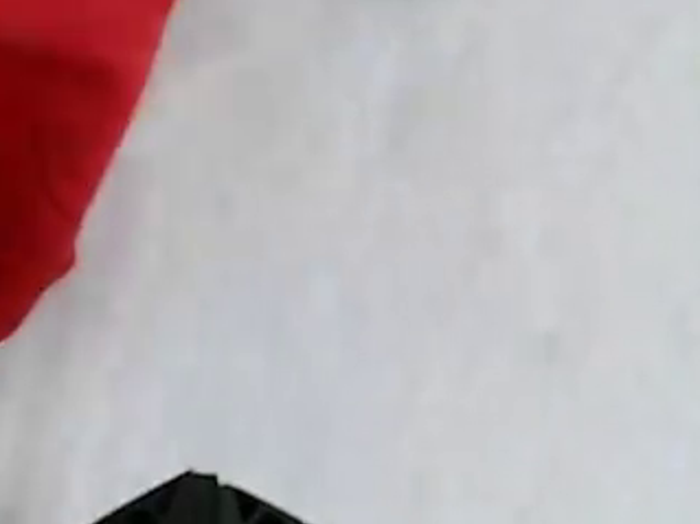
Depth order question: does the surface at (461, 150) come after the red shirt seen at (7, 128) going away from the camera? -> yes
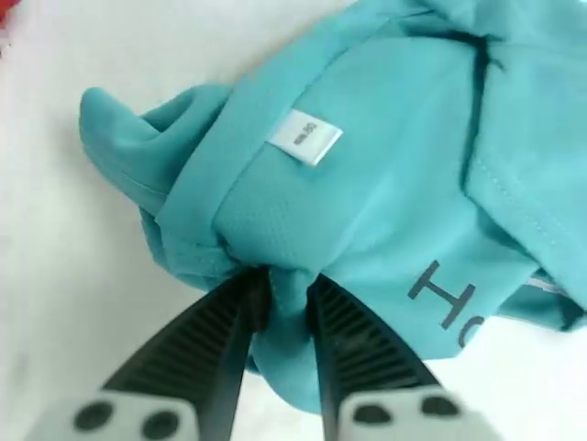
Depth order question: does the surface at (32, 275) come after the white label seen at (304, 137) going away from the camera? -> yes
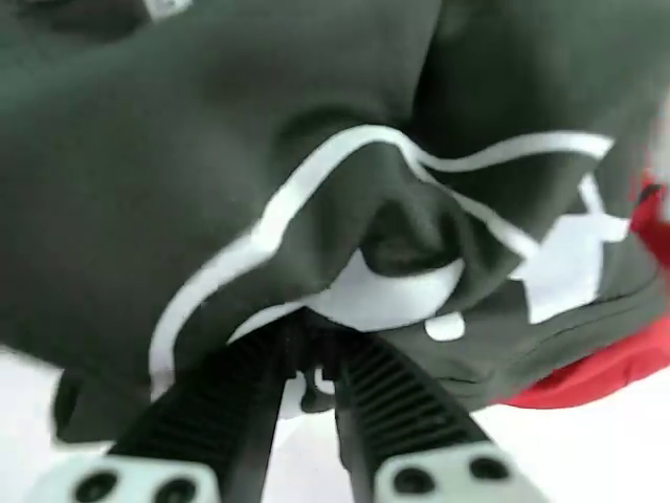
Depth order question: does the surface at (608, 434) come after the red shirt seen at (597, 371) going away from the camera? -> yes
